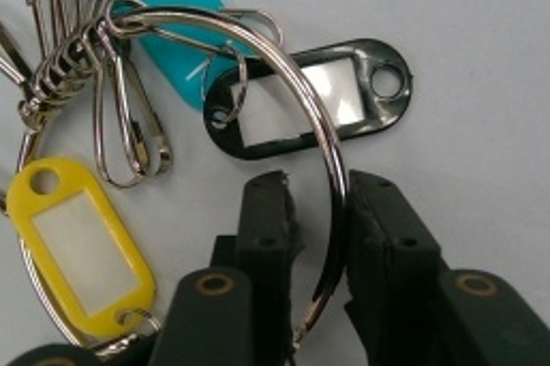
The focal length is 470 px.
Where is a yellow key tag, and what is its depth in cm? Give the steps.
Pixel: (93, 270)
Edge pixels: (30, 165), (128, 329)
Apparent size = √((128 - 30)² + (329 - 165)²) = 191 px
Physical size ≈ 4.8 cm
Depth = focal length × physical size / apparent size = 470 × 4.8 / 191 = 11.8 cm
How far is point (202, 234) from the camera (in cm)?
11.8
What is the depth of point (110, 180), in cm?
11.2
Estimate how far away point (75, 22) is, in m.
0.107
